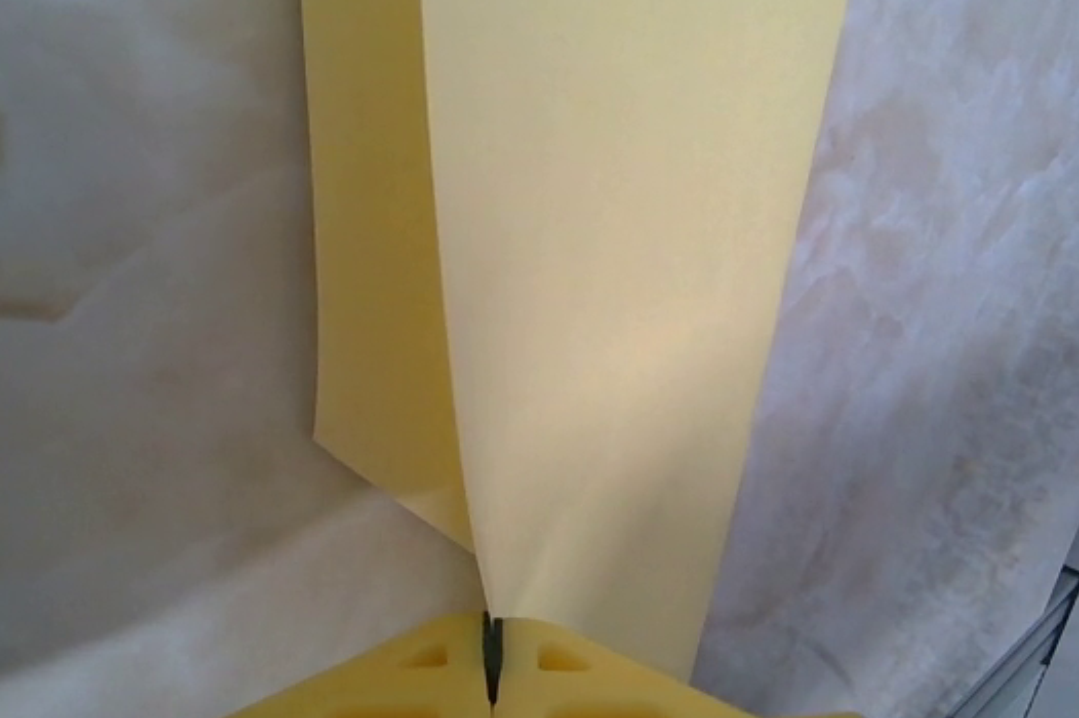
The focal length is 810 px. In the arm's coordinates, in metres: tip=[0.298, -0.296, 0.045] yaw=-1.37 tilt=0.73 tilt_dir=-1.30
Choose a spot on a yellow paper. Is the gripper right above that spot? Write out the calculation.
Yellow paper: at (571, 62)
Where the gripper would land: (352, 544)
Gap right in the picture: about 0.037 m
Gap up in the picture: about 0.064 m
Picture right, in the arm's axes = (cos(yaw), sin(yaw)) = (cos(-1.37), sin(-1.37)) = (0.199, -0.980)
Picture up, in the arm's axes = (-sin(yaw), cos(yaw)) = (0.980, 0.199)
Move = gap right * picture right + gap up * picture up = 0.037 * (0.199, -0.980) + 0.064 * (0.980, 0.199) = (0.070, -0.024) m
New position = tip + move = (0.298, -0.296) + (0.070, -0.024) = (0.368, -0.320) m
Distance to move = sqrt(0.070^2 + (-0.024)^2) = 0.074 m
Lined up (within 0.02 m)? 0.074 >= 0.02, so no
